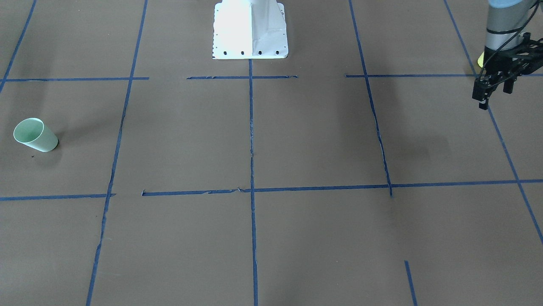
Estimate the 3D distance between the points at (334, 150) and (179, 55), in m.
0.622
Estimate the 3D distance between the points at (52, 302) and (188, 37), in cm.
88.6
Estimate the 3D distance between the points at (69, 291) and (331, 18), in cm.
119.3
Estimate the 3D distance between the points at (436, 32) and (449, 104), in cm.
33.0
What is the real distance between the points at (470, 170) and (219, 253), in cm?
77.9
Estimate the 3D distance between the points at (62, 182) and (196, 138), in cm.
38.6
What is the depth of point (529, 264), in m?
0.785
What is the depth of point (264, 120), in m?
0.929
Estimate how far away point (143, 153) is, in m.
0.866
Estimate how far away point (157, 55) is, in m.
1.020
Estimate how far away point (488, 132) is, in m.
0.953
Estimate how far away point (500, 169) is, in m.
0.896
